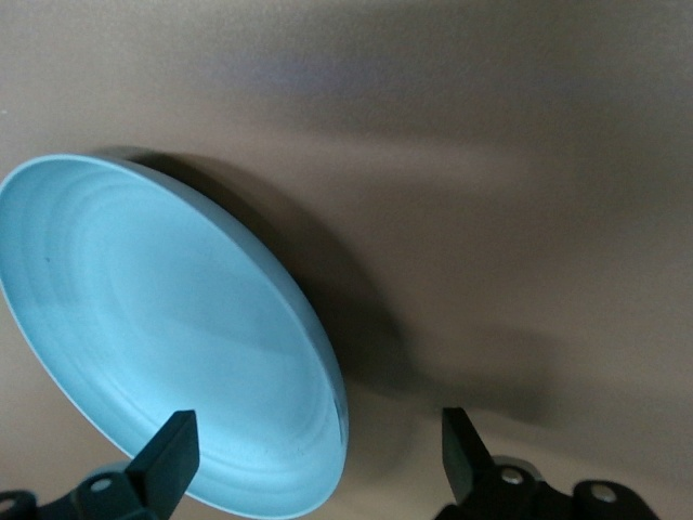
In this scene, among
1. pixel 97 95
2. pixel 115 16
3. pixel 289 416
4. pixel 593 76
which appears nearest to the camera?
pixel 593 76

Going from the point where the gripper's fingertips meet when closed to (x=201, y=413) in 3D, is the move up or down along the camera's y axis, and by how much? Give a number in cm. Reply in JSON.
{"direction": "down", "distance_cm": 2.6}

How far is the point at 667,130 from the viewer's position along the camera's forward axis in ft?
0.320

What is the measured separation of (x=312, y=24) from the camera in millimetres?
121

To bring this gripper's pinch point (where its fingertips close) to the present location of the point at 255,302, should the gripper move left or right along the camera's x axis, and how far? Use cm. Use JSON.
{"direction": "left", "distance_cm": 2.9}

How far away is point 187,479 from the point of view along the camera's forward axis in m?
0.140

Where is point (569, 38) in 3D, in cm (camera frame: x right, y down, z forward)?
(5.2, -5.3, 9.8)

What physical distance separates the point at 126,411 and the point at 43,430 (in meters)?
0.192

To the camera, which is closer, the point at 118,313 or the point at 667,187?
the point at 667,187

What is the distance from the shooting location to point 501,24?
0.335 ft

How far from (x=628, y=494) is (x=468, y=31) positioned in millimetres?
117

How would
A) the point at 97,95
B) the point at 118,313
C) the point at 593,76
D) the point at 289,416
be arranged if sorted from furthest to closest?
1. the point at 118,313
2. the point at 289,416
3. the point at 97,95
4. the point at 593,76

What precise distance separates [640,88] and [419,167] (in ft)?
0.186

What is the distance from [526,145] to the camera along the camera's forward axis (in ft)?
0.367

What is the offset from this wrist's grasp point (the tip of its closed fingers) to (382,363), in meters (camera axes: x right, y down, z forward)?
(0.024, -0.019, 0.006)

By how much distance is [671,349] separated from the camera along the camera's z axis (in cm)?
11.9

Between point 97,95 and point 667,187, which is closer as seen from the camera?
point 667,187

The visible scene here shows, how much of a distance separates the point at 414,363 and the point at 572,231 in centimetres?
7.6

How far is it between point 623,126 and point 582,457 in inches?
4.52

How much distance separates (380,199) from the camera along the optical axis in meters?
0.137

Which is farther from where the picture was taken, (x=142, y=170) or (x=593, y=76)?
(x=142, y=170)

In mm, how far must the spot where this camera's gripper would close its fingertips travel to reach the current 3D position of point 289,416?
45

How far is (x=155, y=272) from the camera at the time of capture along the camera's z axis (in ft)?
0.654

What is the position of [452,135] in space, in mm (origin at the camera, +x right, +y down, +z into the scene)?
(29, -36, 119)

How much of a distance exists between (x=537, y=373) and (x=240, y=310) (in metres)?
0.121

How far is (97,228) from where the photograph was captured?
0.202 m

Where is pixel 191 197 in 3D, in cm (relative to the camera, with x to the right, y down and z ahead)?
(-5.8, -2.4, 15.4)
